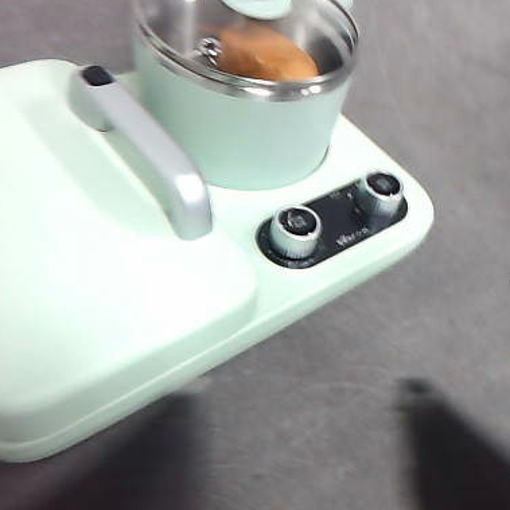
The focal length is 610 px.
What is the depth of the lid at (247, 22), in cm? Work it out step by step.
Actual size ~ 15.4 cm
Edges: (137, 22), (354, 22)
Apparent size = 354 - 137 = 217 px
Distance = focal length * actual size / apparent size = 610 * 15.4 / 217 = 43.3 cm
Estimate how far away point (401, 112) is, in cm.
65.6
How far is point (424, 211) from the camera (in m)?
0.470
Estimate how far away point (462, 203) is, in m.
0.576
